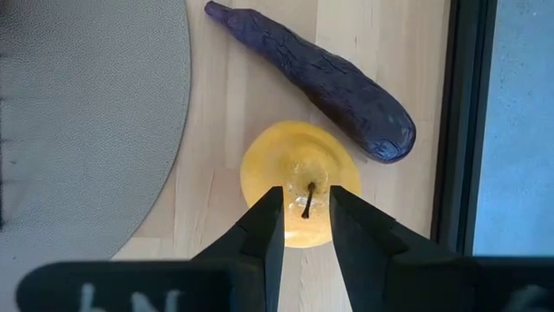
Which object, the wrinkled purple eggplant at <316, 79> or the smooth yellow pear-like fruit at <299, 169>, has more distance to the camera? the wrinkled purple eggplant
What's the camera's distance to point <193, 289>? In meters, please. 0.034 m
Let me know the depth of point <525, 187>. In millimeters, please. 214 mm
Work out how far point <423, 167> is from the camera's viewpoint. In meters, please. 0.209 m
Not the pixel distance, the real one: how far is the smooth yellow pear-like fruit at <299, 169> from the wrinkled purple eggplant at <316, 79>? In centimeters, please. 7.3 cm
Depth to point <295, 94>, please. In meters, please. 0.200 m
